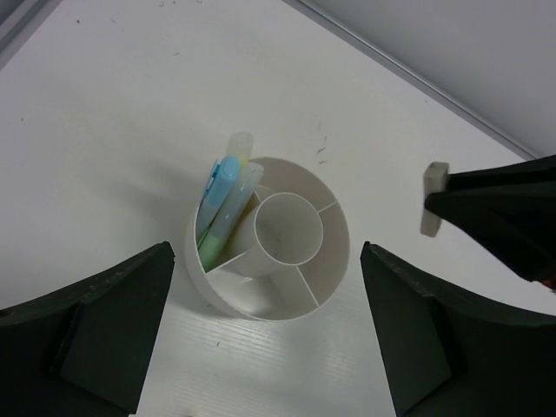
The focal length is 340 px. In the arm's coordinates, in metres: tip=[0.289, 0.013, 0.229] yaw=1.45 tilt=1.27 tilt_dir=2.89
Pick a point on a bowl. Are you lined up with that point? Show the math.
Bowl: at (330, 287)
Where the gripper would land if lowered straight down: (183, 302)
Error right in the picture: about 0.120 m
Error up in the picture: about 0.010 m
Picture right, in the arm's axes = (cos(yaw), sin(yaw)) = (cos(1.45), sin(1.45)) = (0.121, 0.993)
Picture up, in the arm's axes = (-sin(yaw), cos(yaw)) = (-0.993, 0.121)
Move = error right * picture right + error up * picture up = 0.120 * (0.121, 0.993) + 0.010 * (-0.993, 0.121) = (0.005, 0.120) m
Target = tip + move = (0.289, 0.013) + (0.005, 0.120) = (0.294, 0.133) m
Length of the move = sqrt(0.005^2 + 0.120^2) = 0.120 m
Lined up (within 0.02 m)? 0.120 >= 0.02, so no
